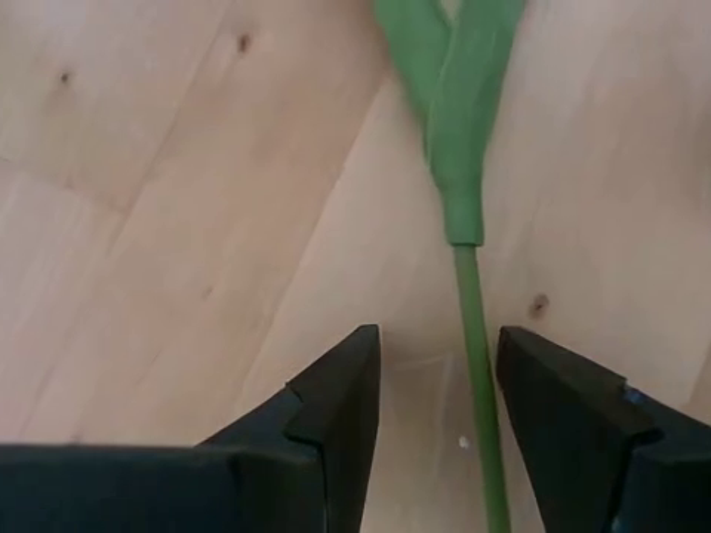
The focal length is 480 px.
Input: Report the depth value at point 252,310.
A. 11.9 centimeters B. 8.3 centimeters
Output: A
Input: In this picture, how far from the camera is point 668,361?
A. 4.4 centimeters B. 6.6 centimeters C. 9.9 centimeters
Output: C
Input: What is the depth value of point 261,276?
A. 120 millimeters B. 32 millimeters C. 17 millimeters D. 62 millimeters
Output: A
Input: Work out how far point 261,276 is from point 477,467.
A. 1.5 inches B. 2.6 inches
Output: B
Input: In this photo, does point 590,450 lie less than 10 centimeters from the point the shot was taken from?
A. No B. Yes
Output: B
